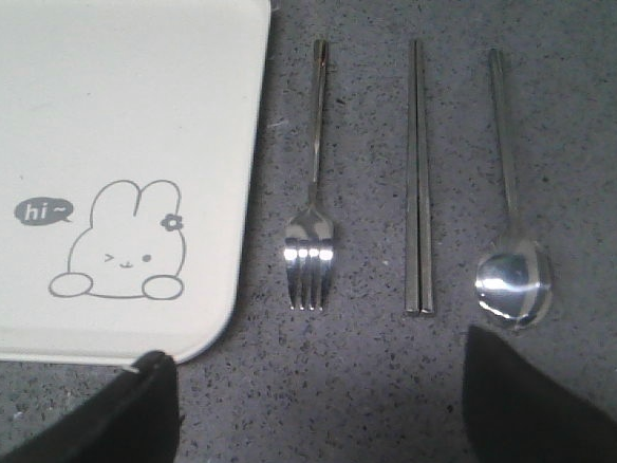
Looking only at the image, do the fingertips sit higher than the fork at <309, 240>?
no
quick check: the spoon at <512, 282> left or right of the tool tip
right
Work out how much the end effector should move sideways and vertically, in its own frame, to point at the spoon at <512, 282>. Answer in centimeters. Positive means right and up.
[9.5, -3.9]
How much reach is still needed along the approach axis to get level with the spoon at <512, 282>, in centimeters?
13.9
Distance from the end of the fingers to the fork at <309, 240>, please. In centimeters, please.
16.0
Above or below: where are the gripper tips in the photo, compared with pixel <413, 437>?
above
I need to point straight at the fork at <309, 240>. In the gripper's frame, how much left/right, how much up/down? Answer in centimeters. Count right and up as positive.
[-0.7, -2.4]
